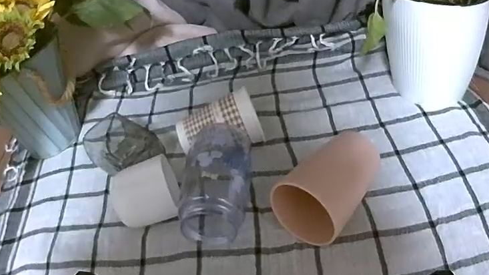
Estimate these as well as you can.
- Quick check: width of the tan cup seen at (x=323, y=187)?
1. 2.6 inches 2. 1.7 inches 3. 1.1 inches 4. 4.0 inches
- 1
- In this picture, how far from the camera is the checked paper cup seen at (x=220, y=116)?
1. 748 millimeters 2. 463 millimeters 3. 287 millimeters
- 2
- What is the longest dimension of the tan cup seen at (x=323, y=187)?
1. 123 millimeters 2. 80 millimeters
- 1
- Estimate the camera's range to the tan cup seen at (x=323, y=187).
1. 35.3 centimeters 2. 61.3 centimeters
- 1
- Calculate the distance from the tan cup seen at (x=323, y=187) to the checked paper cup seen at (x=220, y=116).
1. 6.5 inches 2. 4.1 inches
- 1
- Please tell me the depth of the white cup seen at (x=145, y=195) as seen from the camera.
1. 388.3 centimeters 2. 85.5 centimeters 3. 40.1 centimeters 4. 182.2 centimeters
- 3
